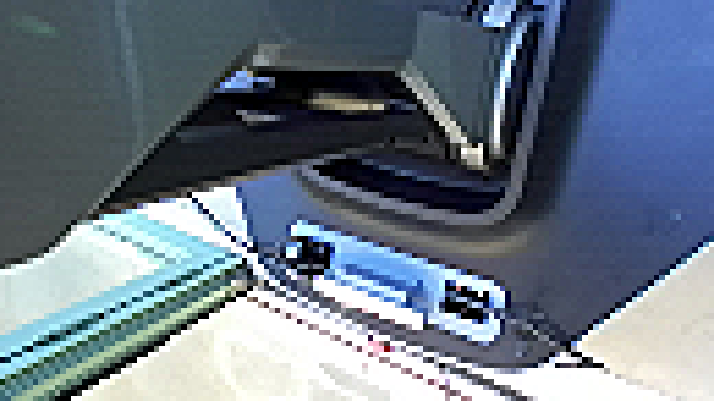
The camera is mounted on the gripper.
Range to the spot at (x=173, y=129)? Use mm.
Relative to the camera, the spot at (x=173, y=129) sits at a depth of 152 millimeters.
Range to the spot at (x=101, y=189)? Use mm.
Relative to the camera, the spot at (x=101, y=189) sits at a depth of 128 millimeters.
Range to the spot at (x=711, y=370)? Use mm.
Relative to the camera, the spot at (x=711, y=370) sits at a depth of 584 millimeters.
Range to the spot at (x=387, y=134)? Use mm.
Relative to the camera, the spot at (x=387, y=134) sits at a depth of 300 millimeters.
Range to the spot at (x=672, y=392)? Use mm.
Relative to the camera, the spot at (x=672, y=392) sits at a depth of 611 millimeters.
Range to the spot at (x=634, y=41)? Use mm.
Relative to the camera, the spot at (x=634, y=41) sits at a depth of 361 millimeters.
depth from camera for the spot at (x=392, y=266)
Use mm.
The spot at (x=392, y=266) lies at roughly 479 millimeters from the camera.
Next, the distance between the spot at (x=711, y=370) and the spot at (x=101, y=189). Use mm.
The real-world distance between the spot at (x=711, y=370) and the spot at (x=101, y=189) is approximately 705 millimeters.
